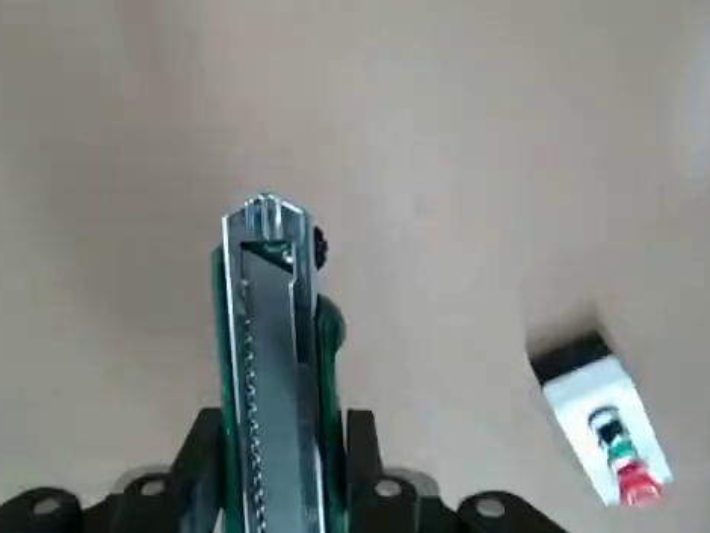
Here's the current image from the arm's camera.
Let me know the depth of pixel (274, 236). Measure in inches. Use a full sentence. -> Pixel (274, 236) is at a depth of 5.5 inches.
The utility knife near (271, 376) vs the brown worktop near (61, 106), which is nearer the lens? Use a full sentence. -> In the comparison between the utility knife near (271, 376) and the brown worktop near (61, 106), the closer to the camera is the utility knife.
the depth at pixel (154, 145)? Measure in inches. Use a full sentence. -> The z-distance from the camera to pixel (154, 145) is 16.4 inches.
If I drew a straight line from the brown worktop near (61, 106) to the utility knife near (271, 376), how long would it be? Measure in inches. Use a full sentence. -> The brown worktop near (61, 106) and the utility knife near (271, 376) sit about 13.5 inches from each other.
